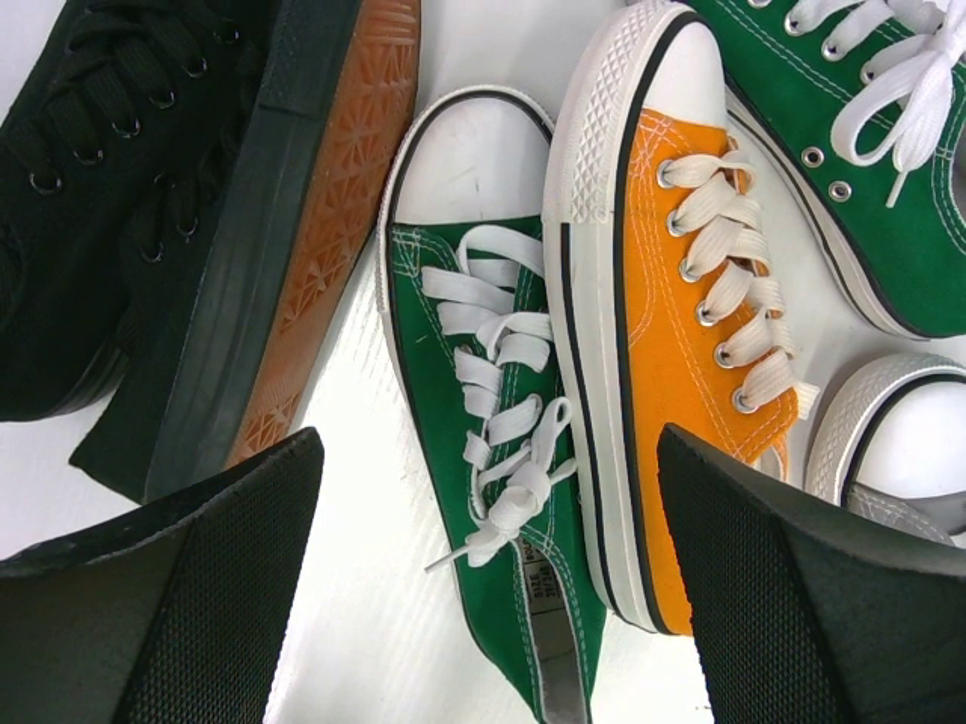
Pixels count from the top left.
<question>Reading the image line by line, starting at the top like a page of text, which of the brown sole or the orange shoe at column 669, row 328 comes earlier?
A) the orange shoe
B) the brown sole</question>
<answer>B</answer>
<question>Starting at the brown sole in the picture, which direction, right or left, leads horizontally to the orange shoe at column 669, row 328?
A) left
B) right</question>
<answer>B</answer>
<question>If the brown sole were mistakenly moved to exactly where the orange shoe at column 669, row 328 is, would it shift to the left or right?
A) left
B) right</question>
<answer>B</answer>
